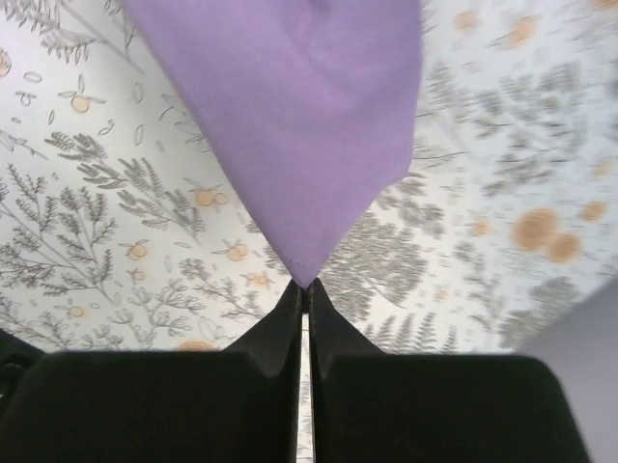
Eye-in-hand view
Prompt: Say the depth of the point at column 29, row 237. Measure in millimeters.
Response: Approximately 246 millimeters

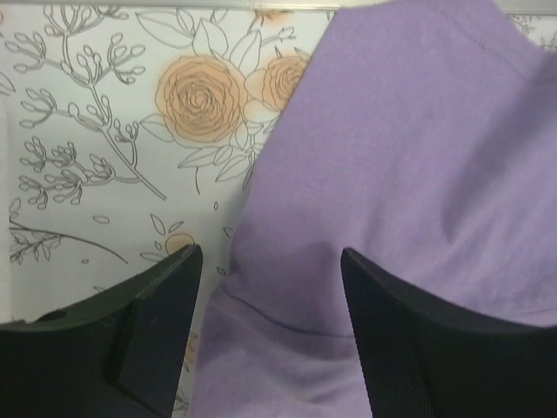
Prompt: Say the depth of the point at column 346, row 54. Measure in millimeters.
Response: Approximately 157 millimeters

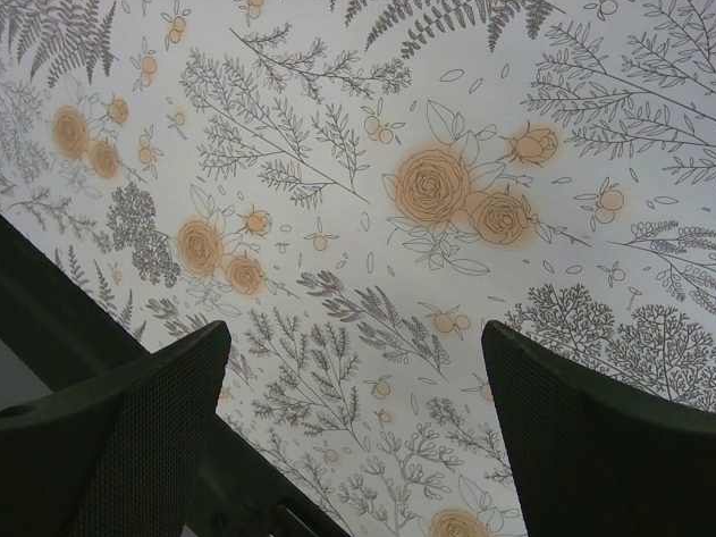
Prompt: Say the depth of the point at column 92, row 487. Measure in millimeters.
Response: Approximately 74 millimeters

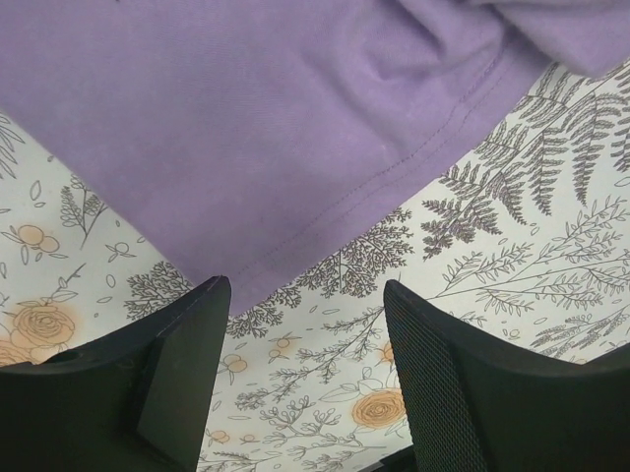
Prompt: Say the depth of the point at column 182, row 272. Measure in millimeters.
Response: Approximately 182 millimeters

